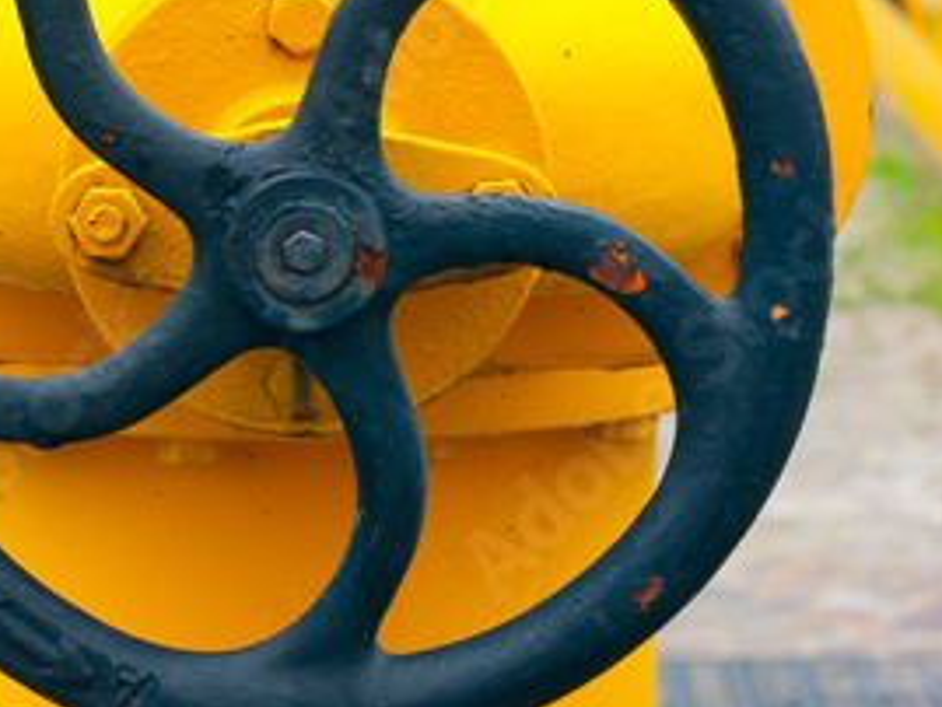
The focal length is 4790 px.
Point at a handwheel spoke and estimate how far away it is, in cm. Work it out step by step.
Pixel: (376, 495)
Opposite edges: (351, 656), (379, 320)
Size in pixels = sqrt((379 - 351)^2 + (656 - 320)^2) = 337 px
True size ≈ 12.6 cm
Depth = focal length * true size / size in pixels = 4790 * 12.6 / 337 = 179.1 cm
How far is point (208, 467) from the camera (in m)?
1.90
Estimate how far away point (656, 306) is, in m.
1.78
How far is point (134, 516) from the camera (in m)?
1.91
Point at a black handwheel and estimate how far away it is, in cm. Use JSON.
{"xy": [309, 229], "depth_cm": 176.2}
